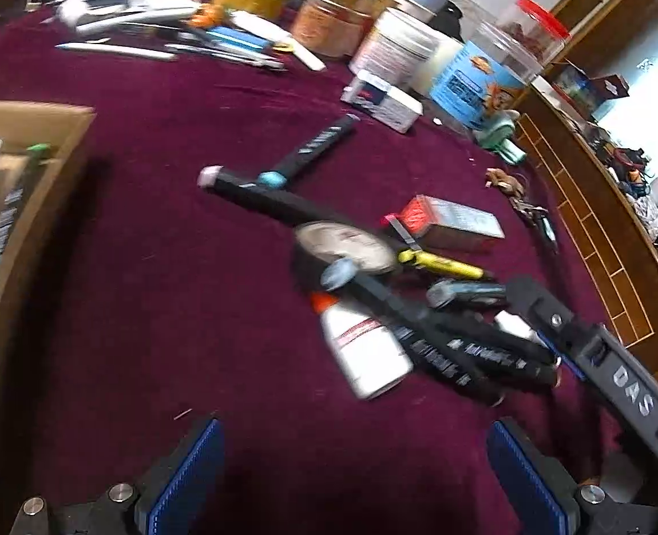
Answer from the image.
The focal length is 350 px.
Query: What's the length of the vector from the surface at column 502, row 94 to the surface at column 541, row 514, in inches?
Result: I get 18.4 inches.
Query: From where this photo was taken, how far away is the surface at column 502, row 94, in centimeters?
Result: Roughly 38.0 centimeters from the viewpoint.
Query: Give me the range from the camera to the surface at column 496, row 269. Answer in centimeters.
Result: The depth is 30.5 centimeters.
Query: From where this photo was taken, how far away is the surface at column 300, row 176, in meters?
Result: About 0.253 meters from the camera.
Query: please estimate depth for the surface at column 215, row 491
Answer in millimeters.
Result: It's about 119 millimeters away.
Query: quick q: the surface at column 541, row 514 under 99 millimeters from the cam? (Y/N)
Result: Y
